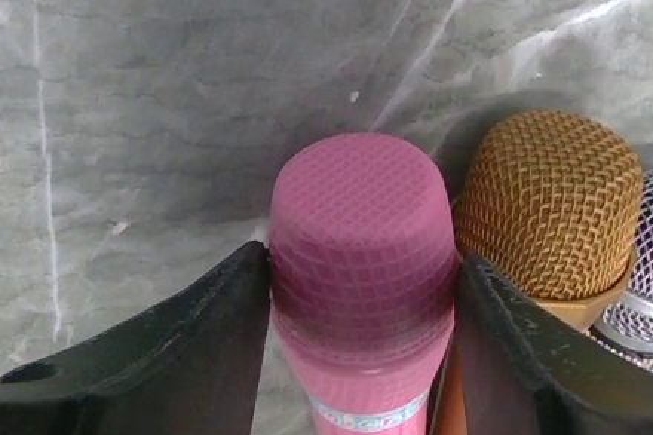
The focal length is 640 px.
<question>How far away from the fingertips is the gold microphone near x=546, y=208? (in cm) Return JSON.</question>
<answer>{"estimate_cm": 4}</answer>
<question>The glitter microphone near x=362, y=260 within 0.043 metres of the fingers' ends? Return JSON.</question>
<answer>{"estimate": true}</answer>
